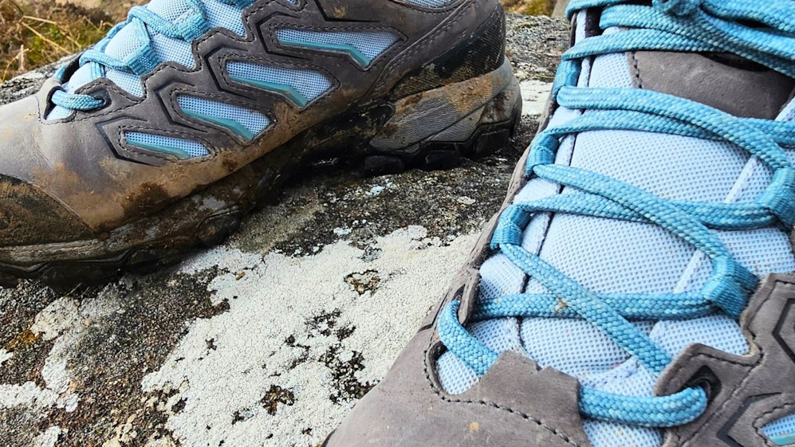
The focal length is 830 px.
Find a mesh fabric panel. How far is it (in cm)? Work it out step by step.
Position in the image: (340, 39)
Endpoints: (277, 36), (395, 41)
Size in the image = √((395 - 277)² + (41 - 36)²) = 118 px
Real size ≈ 3.7 cm
Depth = focal length × real size / size in the image = 830 × 3.7 / 118 = 26.0 cm
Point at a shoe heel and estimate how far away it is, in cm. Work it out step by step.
Position in the image: (448, 124)
Endpoints: (364, 162), (519, 93)
Size in the image = √((519 - 364)² + (162 - 93)²) = 170 px
Real size ≈ 6.0 cm
Depth = focal length × real size / size in the image = 830 × 6.0 / 170 = 29.3 cm
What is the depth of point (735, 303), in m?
0.15
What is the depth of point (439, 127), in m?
0.29
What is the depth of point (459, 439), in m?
0.14
